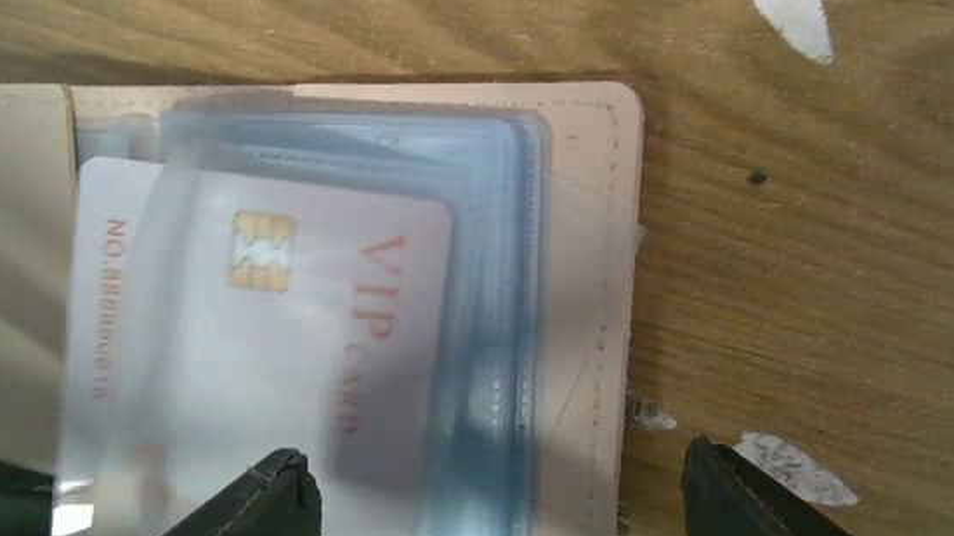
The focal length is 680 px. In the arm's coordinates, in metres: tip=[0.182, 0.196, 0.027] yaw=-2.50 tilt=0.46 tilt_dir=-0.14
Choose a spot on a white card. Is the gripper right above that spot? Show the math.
White card: pixel (271, 337)
Where the gripper would land: (523, 456)
Error right in the picture ≈ -0.037 m
Error up in the picture ≈ 0.019 m
Picture right, in the arm's axes = (cos(yaw), sin(yaw)) = (cos(-2.50), sin(-2.50)) = (-0.801, -0.598)
Picture up, in the arm's axes = (-sin(yaw), cos(yaw)) = (0.598, -0.801)
Move = error right * picture right + error up * picture up = -0.037 * (-0.801, -0.598) + 0.019 * (0.598, -0.801) = (0.041, 0.007) m
New position = tip + move = (0.182, 0.196) + (0.041, 0.007) = (0.223, 0.203) m
Distance to move = sqrt(0.041^2 + 0.007^2) = 0.042 m
Lined up (within 0.02 m)? 0.042 >= 0.02, so no
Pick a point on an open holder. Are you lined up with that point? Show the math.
Open holder: pixel (592, 354)
Where the gripper would land: (523, 456)
Error right in the picture ≈ 0.010 m
Error up in the picture ≈ 0.016 m
Picture right, in the arm's axes = (cos(yaw), sin(yaw)) = (cos(-2.50), sin(-2.50)) = (-0.801, -0.598)
Picture up, in the arm's axes = (-sin(yaw), cos(yaw)) = (0.598, -0.801)
Move = error right * picture right + error up * picture up = 0.010 * (-0.801, -0.598) + 0.016 * (0.598, -0.801) = (0.002, -0.019) m
New position = tip + move = (0.182, 0.196) + (0.002, -0.019) = (0.184, 0.177) m
Distance to move = sqrt(0.002^2 + (-0.019)^2) = 0.019 m
Lined up (within 0.02 m)? 0.019 < 0.02, so yes
